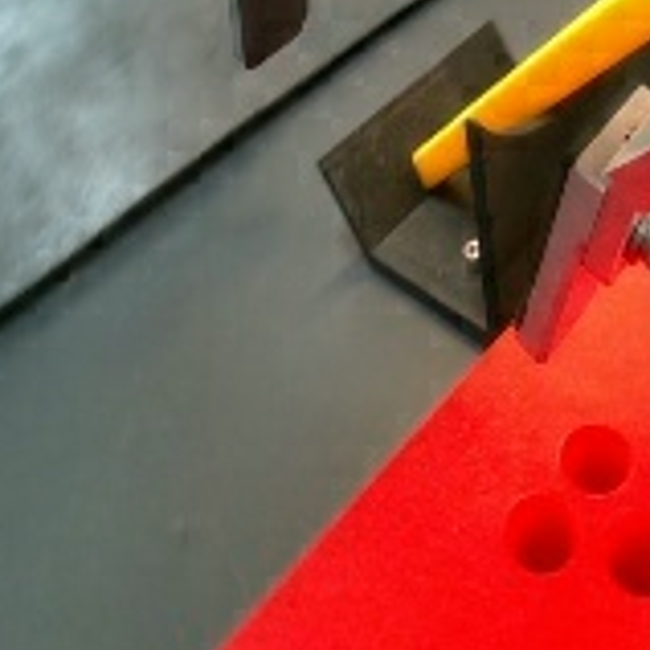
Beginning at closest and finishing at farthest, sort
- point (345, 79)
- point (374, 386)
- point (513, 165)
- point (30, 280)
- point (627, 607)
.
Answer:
point (627, 607) < point (513, 165) < point (374, 386) < point (30, 280) < point (345, 79)

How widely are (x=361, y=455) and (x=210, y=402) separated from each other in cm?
7.4

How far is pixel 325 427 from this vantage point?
248mm

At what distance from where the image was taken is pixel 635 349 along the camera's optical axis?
0.162 metres

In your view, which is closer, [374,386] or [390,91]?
[374,386]

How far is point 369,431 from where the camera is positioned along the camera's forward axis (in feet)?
0.787

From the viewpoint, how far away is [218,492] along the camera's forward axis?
24.3cm

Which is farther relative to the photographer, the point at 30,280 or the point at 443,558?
the point at 30,280

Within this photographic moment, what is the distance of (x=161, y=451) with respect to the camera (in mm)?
264

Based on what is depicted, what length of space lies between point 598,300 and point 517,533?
60 millimetres

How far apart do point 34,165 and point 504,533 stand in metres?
0.323

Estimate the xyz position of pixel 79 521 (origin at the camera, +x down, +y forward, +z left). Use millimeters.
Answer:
(57, 255, 95)

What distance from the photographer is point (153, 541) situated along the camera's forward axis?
238 mm

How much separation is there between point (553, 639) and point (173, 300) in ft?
0.789

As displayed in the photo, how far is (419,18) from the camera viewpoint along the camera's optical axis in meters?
0.452

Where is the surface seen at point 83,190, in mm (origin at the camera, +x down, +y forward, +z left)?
(-59, 373, 139)

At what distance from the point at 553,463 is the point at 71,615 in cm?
17.0

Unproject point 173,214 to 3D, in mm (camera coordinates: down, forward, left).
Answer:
(-49, 380, 89)

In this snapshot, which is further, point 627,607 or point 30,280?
point 30,280

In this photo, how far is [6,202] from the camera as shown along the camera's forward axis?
36.2 cm

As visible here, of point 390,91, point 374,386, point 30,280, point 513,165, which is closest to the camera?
point 513,165

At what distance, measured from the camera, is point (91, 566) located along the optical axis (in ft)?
0.785

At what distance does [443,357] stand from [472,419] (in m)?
0.088
